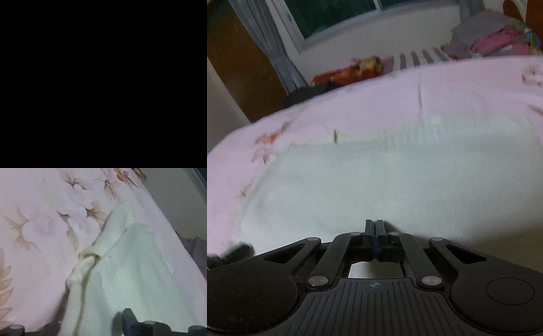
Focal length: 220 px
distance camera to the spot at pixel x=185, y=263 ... 45 cm.
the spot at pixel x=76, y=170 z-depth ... 25 cm.
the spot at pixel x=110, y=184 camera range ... 31 cm.
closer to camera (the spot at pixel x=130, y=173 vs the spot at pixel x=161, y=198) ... The spot at pixel x=130, y=173.
